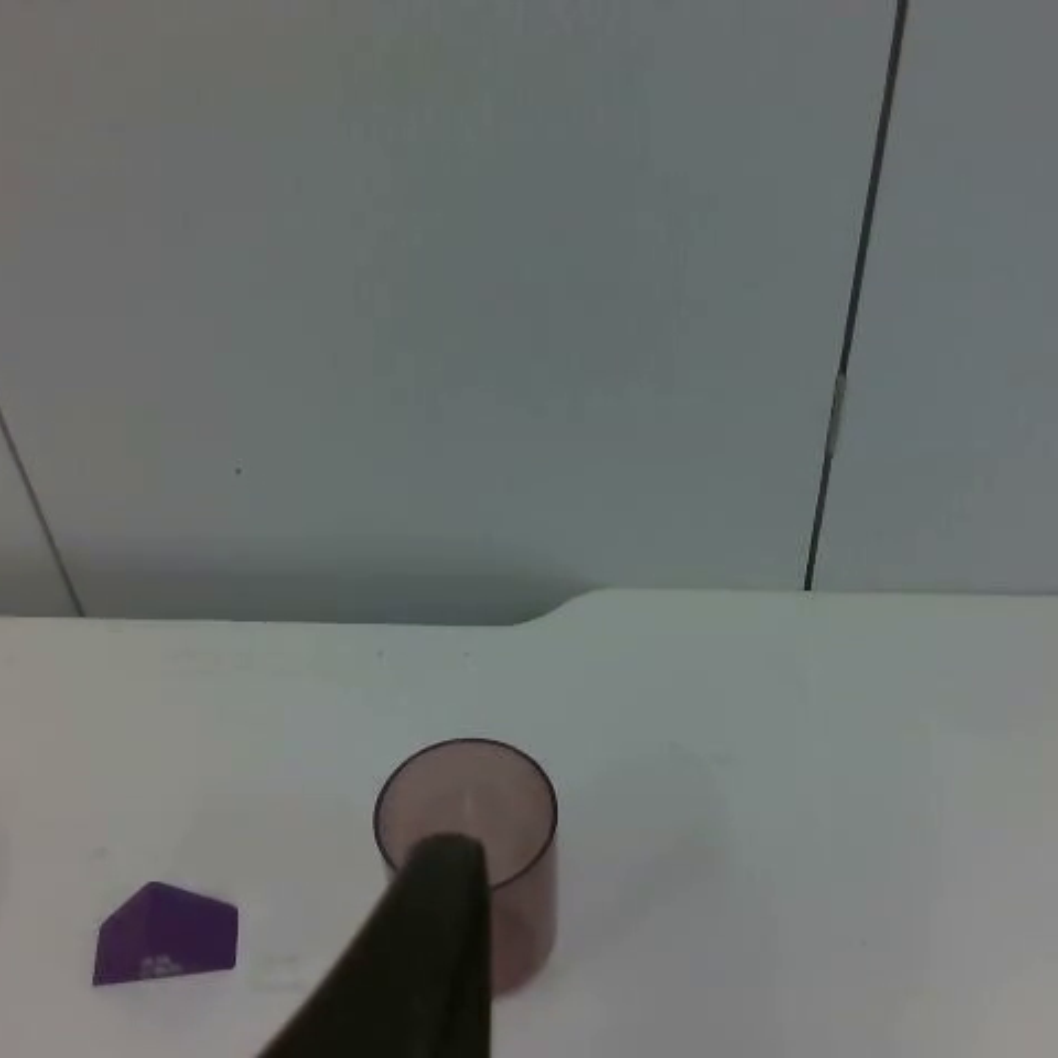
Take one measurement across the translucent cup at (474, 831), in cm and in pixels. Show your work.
Real span ≈ 9.0 cm
Edge pixels: (410, 759), (555, 922)
Span in the image = sqrt((555 - 410)^2 + (922 - 759)^2) = 218 px
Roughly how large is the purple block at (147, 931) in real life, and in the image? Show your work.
Real span ≈ 5.9 cm
Edge pixels: (99, 937), (237, 920)
Span in the image = sqrt((237 - 99)^2 + (937 - 920)^2) = 139 px
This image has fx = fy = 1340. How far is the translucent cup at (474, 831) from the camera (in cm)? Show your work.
Distance = focal length * real span / span in the image = 1340 * 9.0 / 218 = 55.3 cm
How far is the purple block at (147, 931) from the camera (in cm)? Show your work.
Distance = focal length * real span / span in the image = 1340 * 5.9 / 139 = 56.9 cm
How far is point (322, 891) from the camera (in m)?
0.59
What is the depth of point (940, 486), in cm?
65.4
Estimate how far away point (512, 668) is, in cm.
68.9
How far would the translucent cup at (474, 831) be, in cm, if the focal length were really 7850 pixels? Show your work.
Distance = focal length * real span / span in the image = 7850 * 9.0 / 218 = 324.1 cm
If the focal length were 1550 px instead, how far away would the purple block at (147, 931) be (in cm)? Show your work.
Distance = focal length * real span / span in the image = 1550 * 5.9 / 139 = 65.8 cm
